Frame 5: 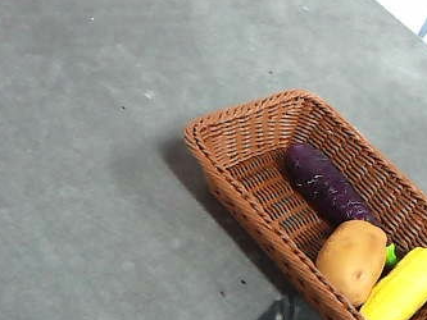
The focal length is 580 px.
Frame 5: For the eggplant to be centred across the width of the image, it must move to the left.
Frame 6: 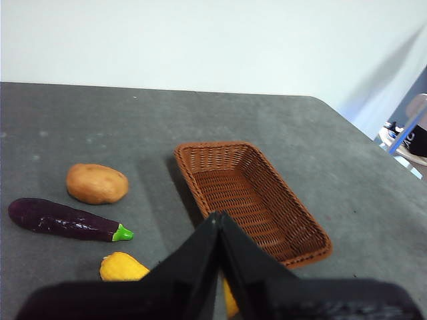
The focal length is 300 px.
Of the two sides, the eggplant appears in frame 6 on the left.
